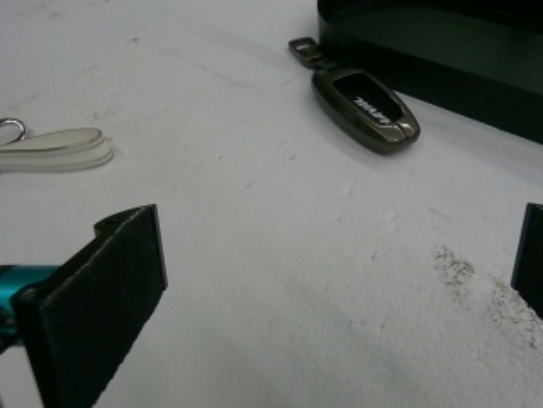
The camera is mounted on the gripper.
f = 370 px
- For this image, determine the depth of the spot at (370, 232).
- 17.9 cm
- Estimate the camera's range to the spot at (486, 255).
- 16.4 cm
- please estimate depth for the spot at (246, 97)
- 26.4 cm
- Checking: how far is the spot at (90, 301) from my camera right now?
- 6.6 cm
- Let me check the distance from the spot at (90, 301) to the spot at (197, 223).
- 12.9 cm
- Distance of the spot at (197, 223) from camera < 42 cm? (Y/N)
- Y
